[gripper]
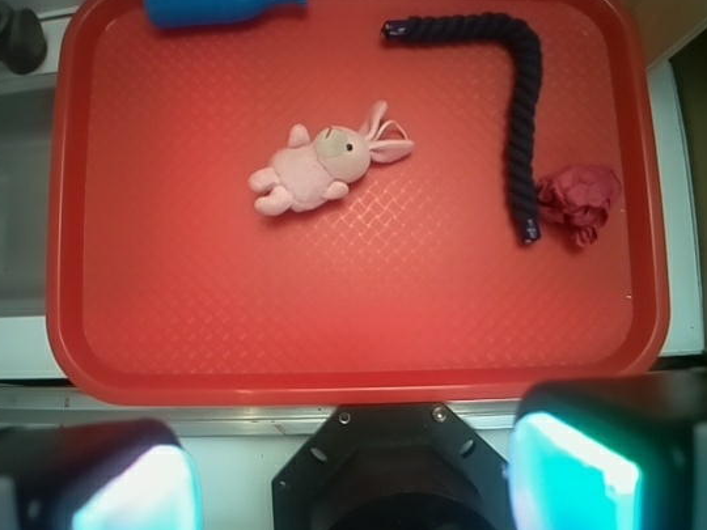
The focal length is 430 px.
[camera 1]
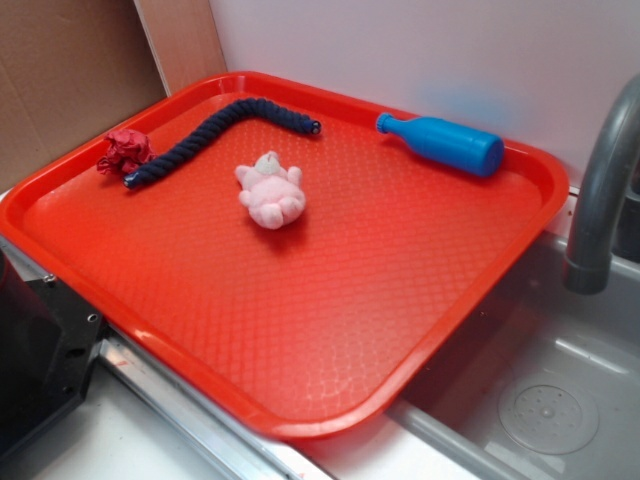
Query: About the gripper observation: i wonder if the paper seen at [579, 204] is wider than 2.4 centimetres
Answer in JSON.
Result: {"value": true}
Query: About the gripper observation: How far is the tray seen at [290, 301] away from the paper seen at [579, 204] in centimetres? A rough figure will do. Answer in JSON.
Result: {"value_cm": 19}
